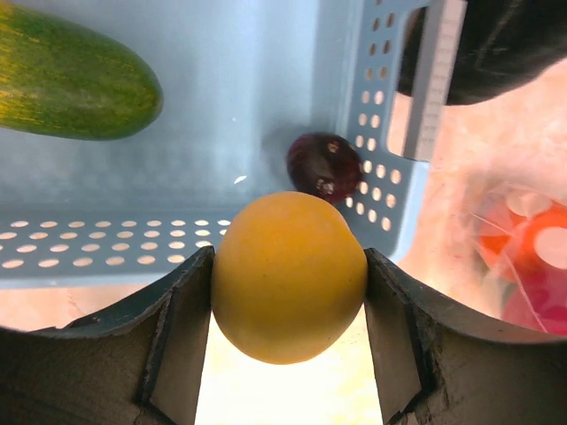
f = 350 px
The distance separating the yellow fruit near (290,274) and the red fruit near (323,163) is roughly 11.5 centimetres.
